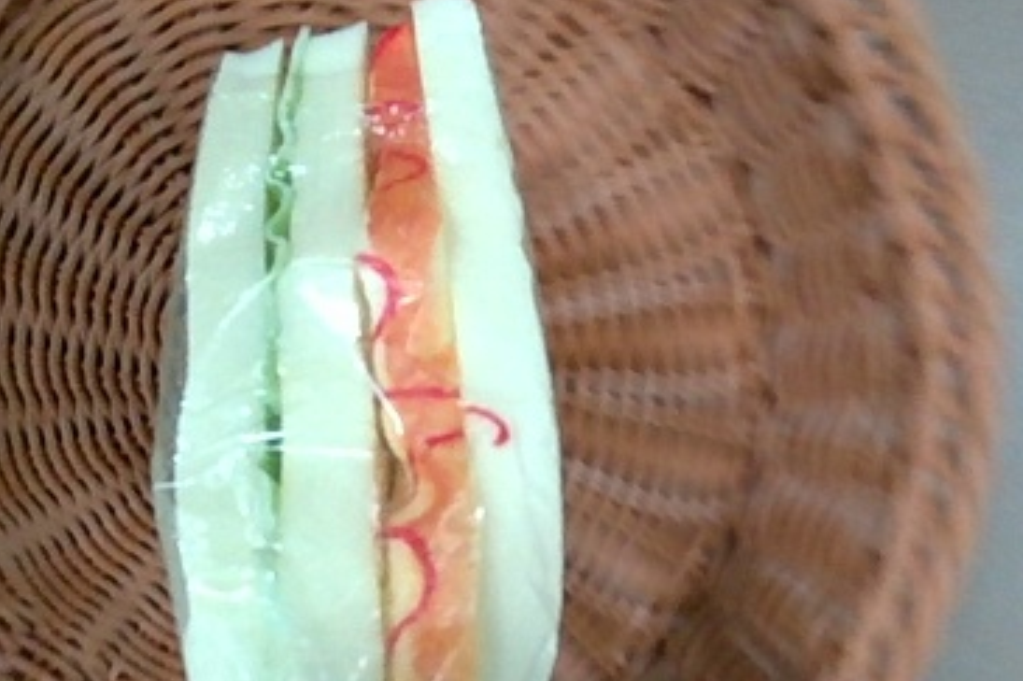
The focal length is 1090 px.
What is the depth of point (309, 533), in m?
0.125
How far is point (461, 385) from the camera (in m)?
0.131
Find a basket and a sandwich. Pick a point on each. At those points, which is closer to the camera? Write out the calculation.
Basket: pixel (791, 234), depth ≈ 23.4 cm
Sandwich: pixel (362, 458), depth ≈ 12.7 cm
Compare the depths: 12.7 < 23.4
Closer: sandwich
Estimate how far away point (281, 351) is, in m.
0.131
